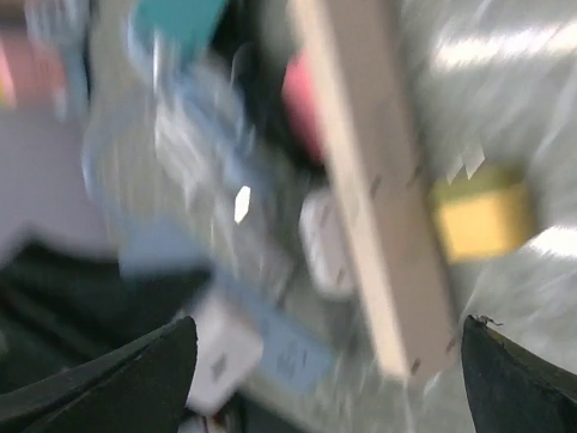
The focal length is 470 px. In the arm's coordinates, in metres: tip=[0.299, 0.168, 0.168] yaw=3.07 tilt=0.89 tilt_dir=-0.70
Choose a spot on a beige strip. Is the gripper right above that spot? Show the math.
Beige strip: at (370, 178)
Going straight down, the gripper lands at: (539, 225)
Error right in the image ≈ -0.088 m
Error up in the image ≈ 0.017 m
Image right, in the arm's axes = (cos(yaw), sin(yaw)) = (cos(3.07), sin(3.07)) = (-0.997, 0.072)
Image up, in the arm's axes = (-sin(yaw), cos(yaw)) = (-0.072, -0.997)
Move = error right × image right + error up × image up = -0.088 × (-0.997, 0.072) + 0.017 × (-0.072, -0.997) = (0.087, -0.023) m
Target = tip + move = (0.299, 0.168) + (0.087, -0.023) = (0.386, 0.145) m
Length of the move = √(0.087² + (-0.023)²) = 0.090 m
Lined up (within 0.02 m)? 0.090 ≥ 0.02, so no
